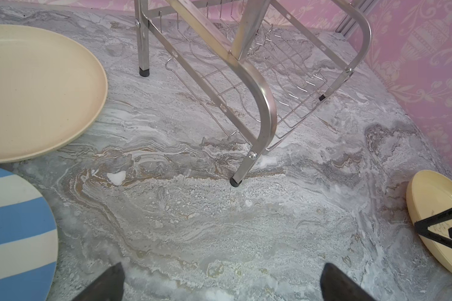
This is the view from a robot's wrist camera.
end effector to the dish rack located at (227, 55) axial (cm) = 14.8
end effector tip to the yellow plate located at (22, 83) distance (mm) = 349
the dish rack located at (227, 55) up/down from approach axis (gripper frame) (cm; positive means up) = 8.3
